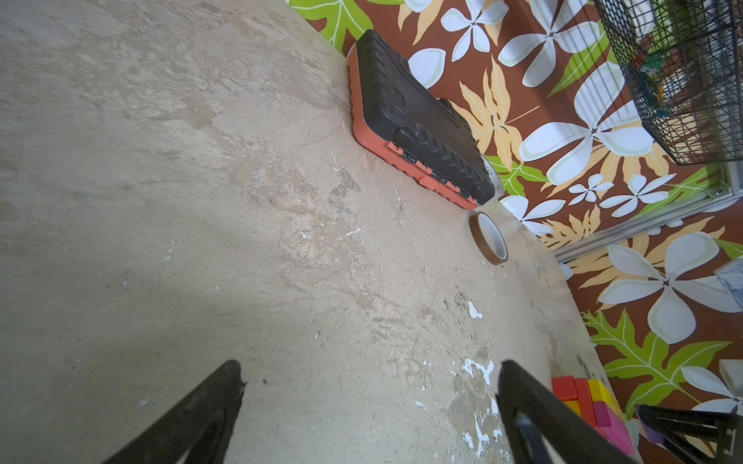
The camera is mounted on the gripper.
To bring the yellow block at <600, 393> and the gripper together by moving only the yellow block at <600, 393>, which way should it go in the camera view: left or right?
left
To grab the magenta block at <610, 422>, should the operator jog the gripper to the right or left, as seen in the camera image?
right
